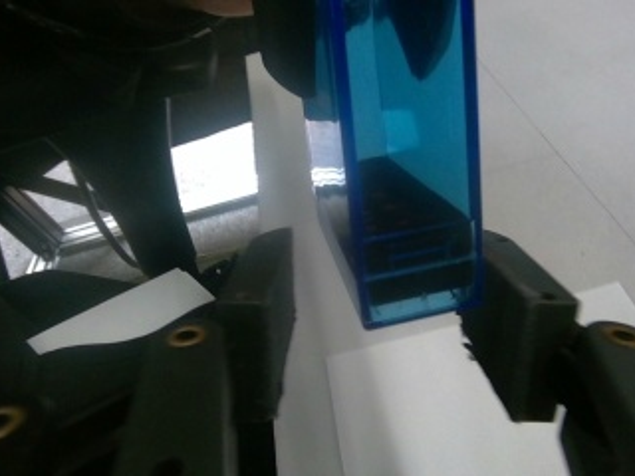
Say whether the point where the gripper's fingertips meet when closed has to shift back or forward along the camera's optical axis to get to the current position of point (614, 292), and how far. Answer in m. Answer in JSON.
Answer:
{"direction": "forward", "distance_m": 0.089}

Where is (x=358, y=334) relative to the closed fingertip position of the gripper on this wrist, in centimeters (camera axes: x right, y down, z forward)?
(0.7, 4.3, 10.8)

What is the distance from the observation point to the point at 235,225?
1225 millimetres

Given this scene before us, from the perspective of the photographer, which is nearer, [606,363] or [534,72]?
[606,363]

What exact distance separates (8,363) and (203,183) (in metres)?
1.135

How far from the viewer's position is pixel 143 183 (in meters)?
0.400

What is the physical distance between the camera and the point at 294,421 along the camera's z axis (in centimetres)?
20.0

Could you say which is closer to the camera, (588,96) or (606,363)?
(606,363)

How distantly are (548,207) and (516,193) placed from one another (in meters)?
0.020

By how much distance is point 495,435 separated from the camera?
0.573 feet

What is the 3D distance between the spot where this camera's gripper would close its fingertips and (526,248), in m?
0.153

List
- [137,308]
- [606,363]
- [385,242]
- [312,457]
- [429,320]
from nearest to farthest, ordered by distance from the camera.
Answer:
[606,363], [385,242], [312,457], [429,320], [137,308]

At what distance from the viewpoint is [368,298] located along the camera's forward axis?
0.096m

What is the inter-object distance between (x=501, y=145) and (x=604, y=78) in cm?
10.5

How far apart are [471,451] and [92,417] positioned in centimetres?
15.9

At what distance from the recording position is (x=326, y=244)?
0.264m

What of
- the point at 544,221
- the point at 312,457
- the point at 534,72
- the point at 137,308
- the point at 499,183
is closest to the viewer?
the point at 312,457

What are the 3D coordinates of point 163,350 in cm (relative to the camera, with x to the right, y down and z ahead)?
(-2.4, 1.7, 6.7)

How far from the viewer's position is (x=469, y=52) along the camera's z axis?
3.02 inches

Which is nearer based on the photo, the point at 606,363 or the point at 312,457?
the point at 606,363

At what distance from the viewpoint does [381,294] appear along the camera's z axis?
0.096m

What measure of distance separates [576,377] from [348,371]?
5.86 inches

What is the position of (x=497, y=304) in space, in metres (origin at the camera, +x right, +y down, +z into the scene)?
(0.034, 0.013, 0.080)

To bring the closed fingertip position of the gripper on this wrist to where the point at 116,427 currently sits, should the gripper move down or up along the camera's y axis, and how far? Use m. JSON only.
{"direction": "down", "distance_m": 0.022}

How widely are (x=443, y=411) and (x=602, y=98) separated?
24.9 centimetres

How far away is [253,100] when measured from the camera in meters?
0.387

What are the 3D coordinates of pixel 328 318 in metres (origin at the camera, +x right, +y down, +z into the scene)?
(0.006, 0.043, 0.230)
